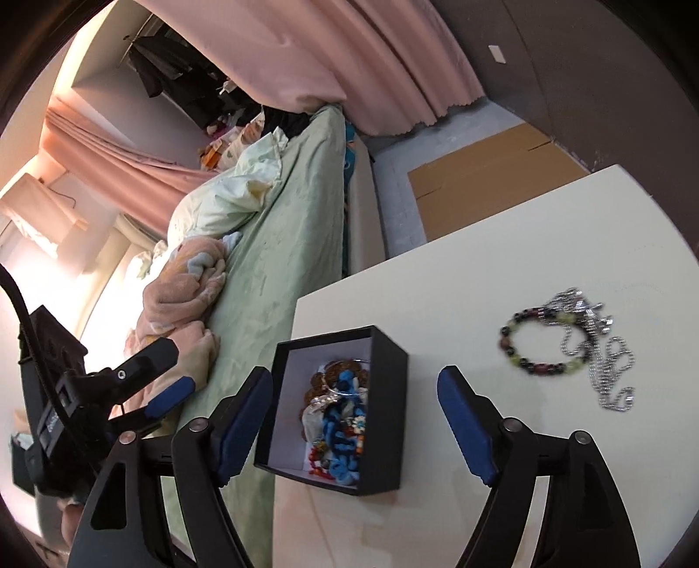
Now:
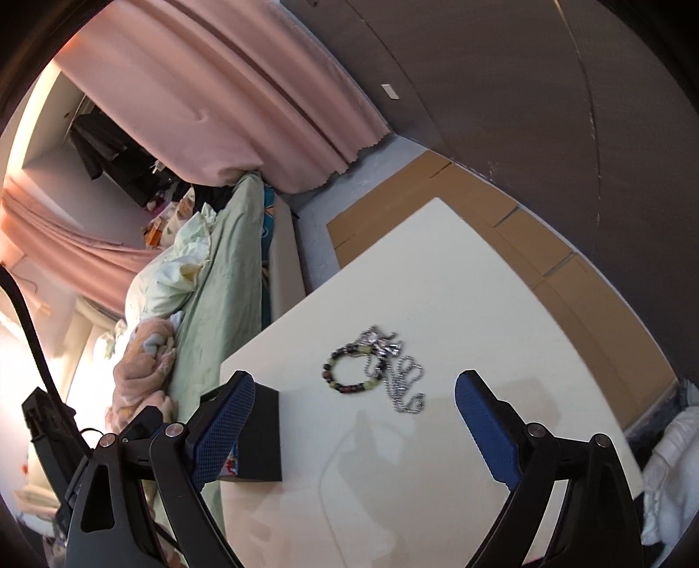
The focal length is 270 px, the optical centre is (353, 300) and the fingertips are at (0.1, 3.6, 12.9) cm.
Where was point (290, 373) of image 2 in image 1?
[428, 330]
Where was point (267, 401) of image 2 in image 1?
[397, 368]
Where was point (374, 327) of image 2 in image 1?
[575, 291]
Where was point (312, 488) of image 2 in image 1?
[452, 502]
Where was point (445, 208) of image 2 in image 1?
[629, 179]
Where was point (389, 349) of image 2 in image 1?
[599, 324]
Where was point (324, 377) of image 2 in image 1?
[501, 346]
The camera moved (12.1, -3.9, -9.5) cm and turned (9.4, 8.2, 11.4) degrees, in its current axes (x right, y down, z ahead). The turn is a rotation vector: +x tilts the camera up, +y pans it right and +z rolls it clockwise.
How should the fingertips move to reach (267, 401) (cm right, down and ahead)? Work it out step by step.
In image 1: (397, 368)
Lens distortion: too large to triangulate
Depth by eye ≈ 29.1 cm
Right of the camera ≈ -10.2 cm
Down from the camera ≈ 11.9 cm
From the fingertips = (right, down, depth) − fingertips = (-10.2, 11.9, 29.1) − (0.1, 3.6, 12.9) = (-10.3, 8.3, 16.2) cm
Is that point where the fingertips would close? no
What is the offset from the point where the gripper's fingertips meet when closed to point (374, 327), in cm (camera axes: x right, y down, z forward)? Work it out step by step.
In image 1: (575, 291)
Lens distortion: too large to triangulate
Depth by eye ≈ 27.4 cm
Right of the camera = (x − centre x) × depth ÷ focal length = (374 − 353) × 27.4 ÷ 270 = 2.1 cm
Down from the camera = (y − centre y) × depth ÷ focal length = (327 − 300) × 27.4 ÷ 270 = 2.7 cm
From the fingertips = (right, down, depth) − fingertips = (2.1, 2.7, 27.4) − (0.1, 3.6, 12.9) = (2.0, -0.9, 14.5) cm
Is that point where the fingertips would close? no
